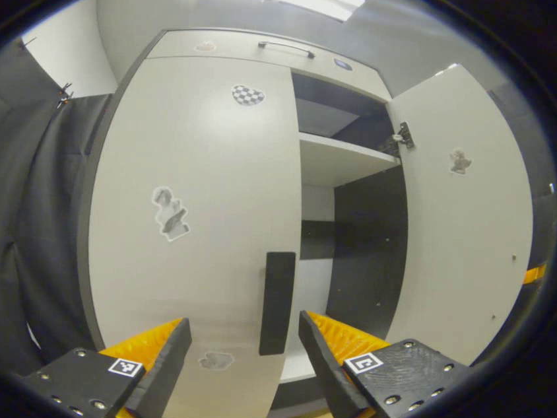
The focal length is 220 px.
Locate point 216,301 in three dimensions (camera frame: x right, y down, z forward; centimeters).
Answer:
(-7.2, 13.0, 22.8)

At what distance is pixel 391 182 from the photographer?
45.0cm

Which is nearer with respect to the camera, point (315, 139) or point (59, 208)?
point (315, 139)

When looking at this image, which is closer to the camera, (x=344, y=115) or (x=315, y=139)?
(x=315, y=139)

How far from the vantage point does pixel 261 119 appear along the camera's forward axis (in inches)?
11.24

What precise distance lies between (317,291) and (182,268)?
541 mm

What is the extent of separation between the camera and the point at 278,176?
278 millimetres

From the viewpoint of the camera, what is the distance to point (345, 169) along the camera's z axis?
49.4cm

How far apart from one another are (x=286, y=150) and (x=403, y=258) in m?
0.36

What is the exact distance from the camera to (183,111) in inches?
9.80

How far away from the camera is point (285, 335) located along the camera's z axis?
0.22m

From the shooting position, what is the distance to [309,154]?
41.7cm

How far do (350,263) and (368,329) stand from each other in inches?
9.08

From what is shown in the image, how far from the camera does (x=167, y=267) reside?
8.45 inches

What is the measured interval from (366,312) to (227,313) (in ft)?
1.41

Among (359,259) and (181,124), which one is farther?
(359,259)

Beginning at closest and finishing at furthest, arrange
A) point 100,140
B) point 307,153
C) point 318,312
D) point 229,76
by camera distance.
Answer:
point 100,140, point 229,76, point 307,153, point 318,312

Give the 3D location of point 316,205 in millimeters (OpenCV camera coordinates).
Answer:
(120, -14, 654)

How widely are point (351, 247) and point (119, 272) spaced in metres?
0.57

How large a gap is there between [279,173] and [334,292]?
539 millimetres

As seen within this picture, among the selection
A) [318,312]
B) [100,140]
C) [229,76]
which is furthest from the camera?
[318,312]

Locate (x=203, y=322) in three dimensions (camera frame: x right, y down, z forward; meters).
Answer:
(-0.088, 0.164, 0.219)

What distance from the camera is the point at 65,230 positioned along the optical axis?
496 mm
